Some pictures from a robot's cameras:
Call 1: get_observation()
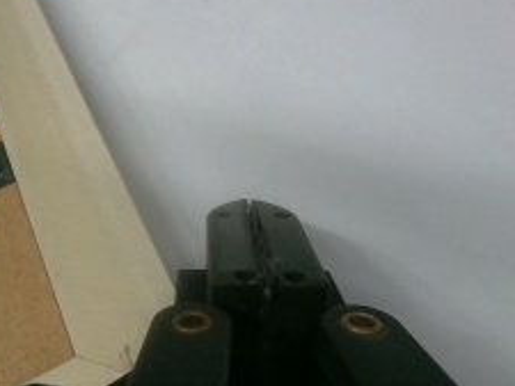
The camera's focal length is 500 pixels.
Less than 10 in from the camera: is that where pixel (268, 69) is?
Yes.
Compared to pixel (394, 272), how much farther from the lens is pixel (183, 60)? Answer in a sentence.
I'd say 1.5 in.
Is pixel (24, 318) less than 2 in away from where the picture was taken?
No.
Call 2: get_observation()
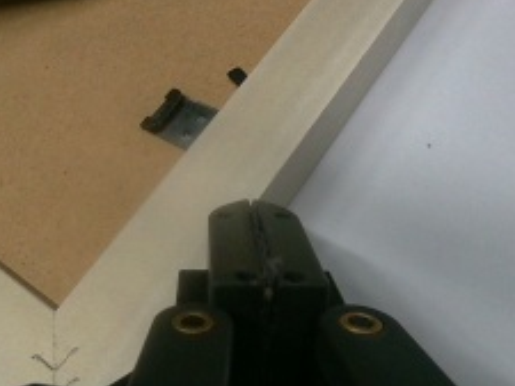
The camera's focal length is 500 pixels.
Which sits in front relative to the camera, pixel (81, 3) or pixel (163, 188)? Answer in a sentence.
Pixel (163, 188) is closer to the camera.
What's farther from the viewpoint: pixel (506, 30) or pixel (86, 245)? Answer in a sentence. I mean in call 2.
That would be pixel (506, 30).
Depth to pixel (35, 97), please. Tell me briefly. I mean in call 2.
6.1 in from the camera.
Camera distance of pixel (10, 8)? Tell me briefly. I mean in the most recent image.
Looks like 7.1 in.
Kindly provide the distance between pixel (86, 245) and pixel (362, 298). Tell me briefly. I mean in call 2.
Somewhere around 2.6 in.
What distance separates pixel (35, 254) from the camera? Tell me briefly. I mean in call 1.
Looks like 5.0 in.
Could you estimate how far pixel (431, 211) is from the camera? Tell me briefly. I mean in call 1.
4.9 in, roughly.
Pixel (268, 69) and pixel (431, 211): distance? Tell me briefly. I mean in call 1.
Roughly 2.4 in in a straight line.
